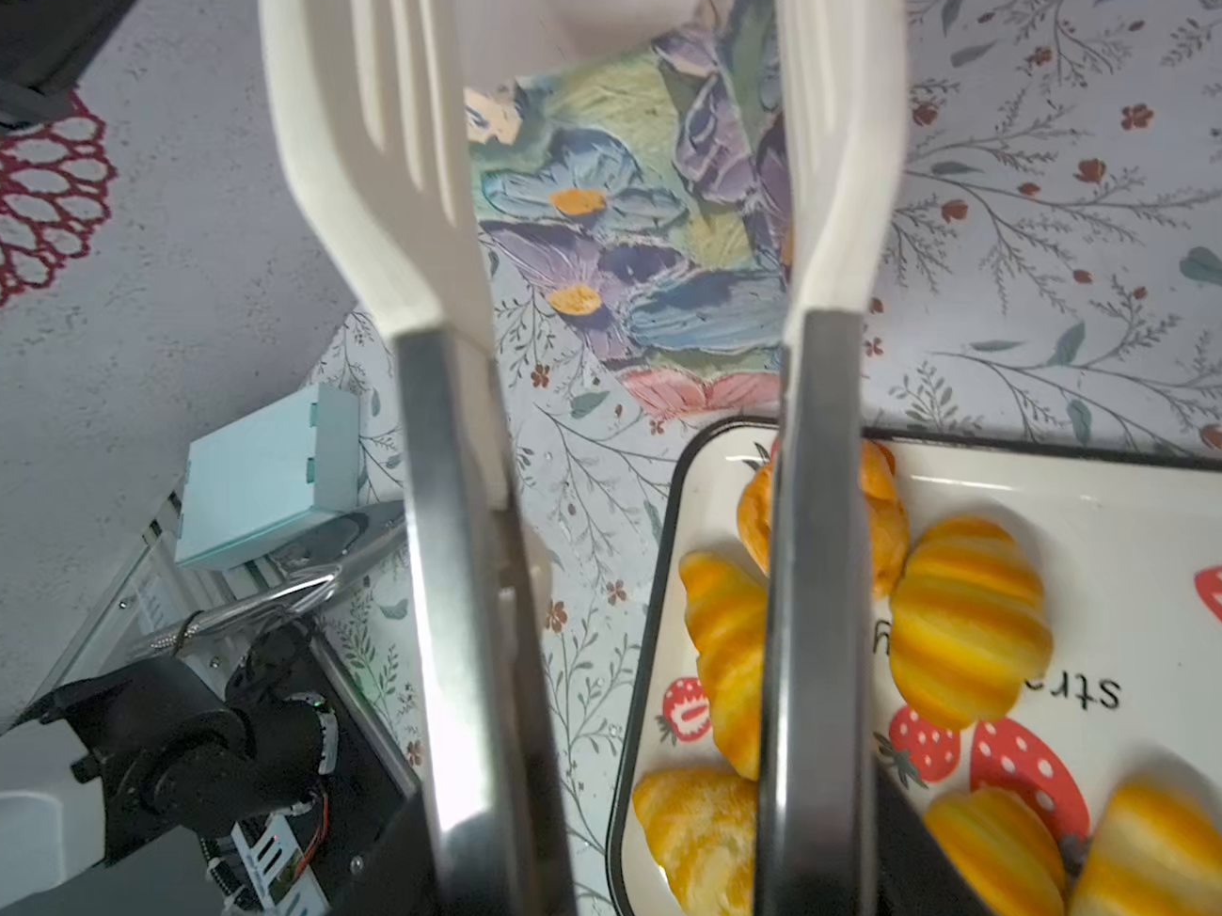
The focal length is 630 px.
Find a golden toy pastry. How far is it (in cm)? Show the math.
Position in the image: (970, 628)
Opposite edges: (892, 636), (1041, 607)
Apparent span = sqrt((1041 - 892)^2 + (636 - 607)^2) = 152 px
Physical span ≈ 6.6 cm
Distance from the camera = focal length * physical span / apparent span = 630 * 6.6 / 152 = 27.4 cm
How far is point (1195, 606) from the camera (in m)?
0.285
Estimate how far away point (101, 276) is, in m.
0.509
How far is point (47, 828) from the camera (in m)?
0.292
